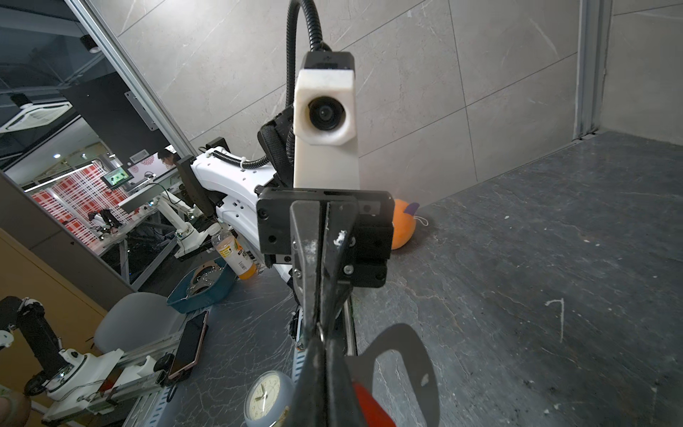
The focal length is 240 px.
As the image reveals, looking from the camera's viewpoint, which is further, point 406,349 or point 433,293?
point 433,293

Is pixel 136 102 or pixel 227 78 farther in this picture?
pixel 136 102

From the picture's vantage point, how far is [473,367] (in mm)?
347

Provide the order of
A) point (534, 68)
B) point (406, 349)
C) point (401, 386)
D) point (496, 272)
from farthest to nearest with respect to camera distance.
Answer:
point (534, 68) > point (496, 272) > point (406, 349) > point (401, 386)

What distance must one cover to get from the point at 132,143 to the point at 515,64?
1100 mm

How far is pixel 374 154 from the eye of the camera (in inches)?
27.74

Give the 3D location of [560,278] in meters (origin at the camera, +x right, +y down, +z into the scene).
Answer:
(0.377, 0.097, 0.385)

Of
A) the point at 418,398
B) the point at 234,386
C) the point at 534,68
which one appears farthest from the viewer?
the point at 534,68

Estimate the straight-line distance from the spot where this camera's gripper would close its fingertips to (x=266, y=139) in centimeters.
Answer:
19.6

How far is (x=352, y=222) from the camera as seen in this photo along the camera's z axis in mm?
148

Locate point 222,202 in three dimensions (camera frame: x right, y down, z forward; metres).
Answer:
(-0.201, -0.020, 0.461)

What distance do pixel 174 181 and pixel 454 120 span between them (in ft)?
3.221

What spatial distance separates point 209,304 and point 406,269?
620mm

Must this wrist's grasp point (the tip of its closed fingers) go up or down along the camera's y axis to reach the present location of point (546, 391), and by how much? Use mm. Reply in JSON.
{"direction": "down", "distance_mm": 155}

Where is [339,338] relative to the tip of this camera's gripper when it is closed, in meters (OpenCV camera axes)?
(0.028, 0.184, 0.384)

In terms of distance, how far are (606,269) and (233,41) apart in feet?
2.723

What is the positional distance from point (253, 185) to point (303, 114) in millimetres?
229

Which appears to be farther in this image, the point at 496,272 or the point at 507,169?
the point at 507,169

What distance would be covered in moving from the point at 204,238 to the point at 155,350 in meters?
0.669

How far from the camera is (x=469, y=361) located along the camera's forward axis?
0.354 meters

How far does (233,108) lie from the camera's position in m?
0.646

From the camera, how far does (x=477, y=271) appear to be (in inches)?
18.02

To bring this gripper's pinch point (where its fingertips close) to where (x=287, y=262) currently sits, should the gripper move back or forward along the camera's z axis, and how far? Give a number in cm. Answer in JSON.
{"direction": "forward", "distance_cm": 10.4}

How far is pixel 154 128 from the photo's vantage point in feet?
2.549

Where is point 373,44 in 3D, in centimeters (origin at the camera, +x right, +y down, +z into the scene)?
(11.4, -38.5, 58.1)

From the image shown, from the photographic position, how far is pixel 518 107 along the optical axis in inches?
25.42

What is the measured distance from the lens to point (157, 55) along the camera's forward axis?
59.0cm
